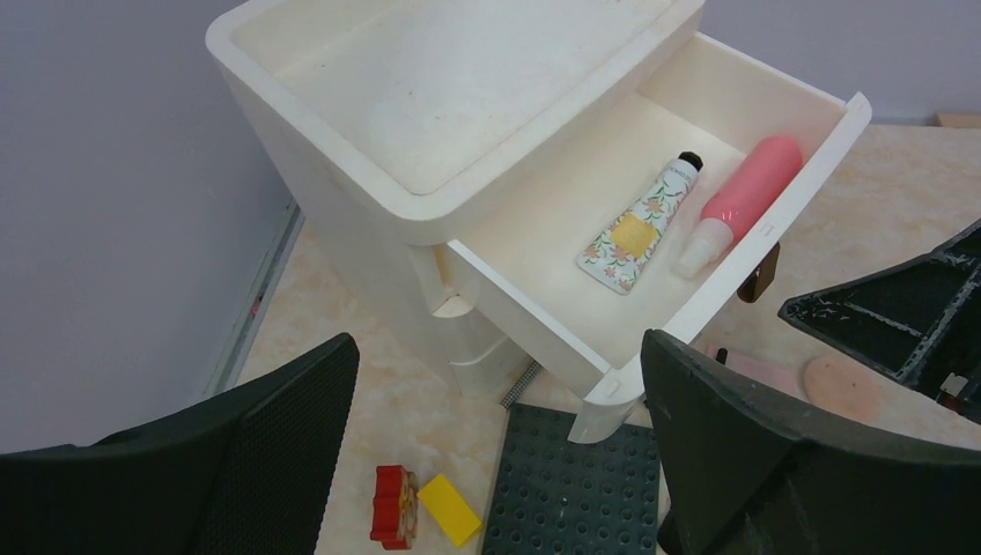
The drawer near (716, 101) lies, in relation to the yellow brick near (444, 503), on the right side of it in the image.
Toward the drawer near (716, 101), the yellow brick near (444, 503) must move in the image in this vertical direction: up.
